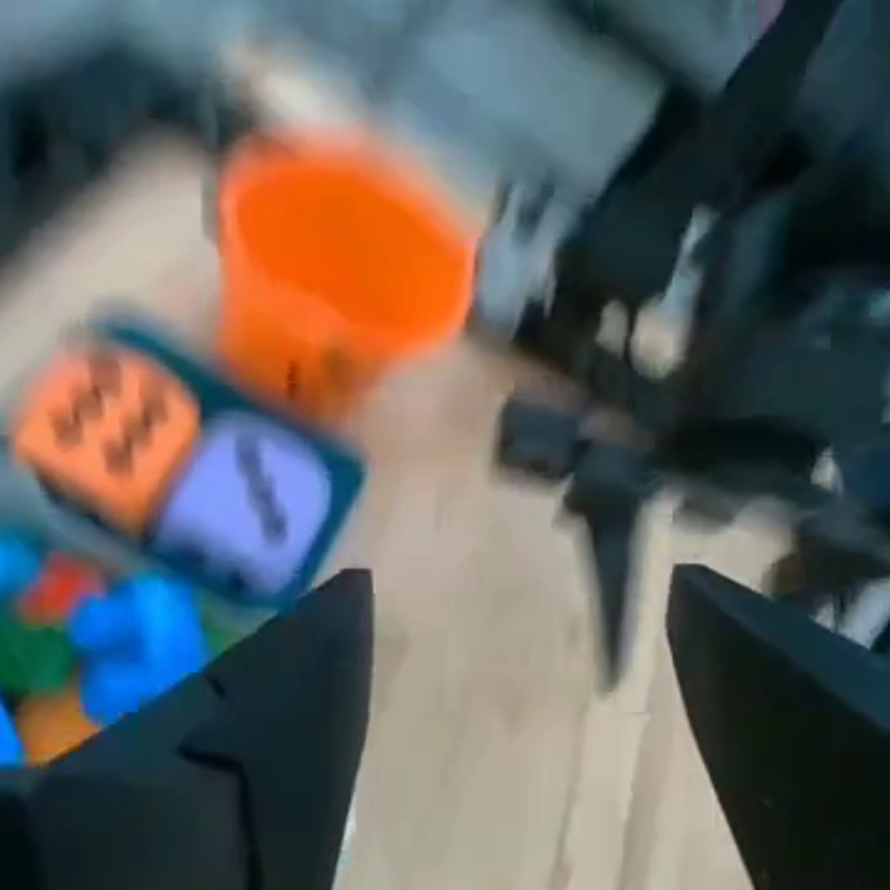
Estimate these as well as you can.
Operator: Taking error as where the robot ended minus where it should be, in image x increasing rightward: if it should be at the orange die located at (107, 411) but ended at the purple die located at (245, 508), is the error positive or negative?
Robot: positive
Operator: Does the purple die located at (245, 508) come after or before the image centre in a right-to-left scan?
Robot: after
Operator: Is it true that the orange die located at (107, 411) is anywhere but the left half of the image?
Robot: no
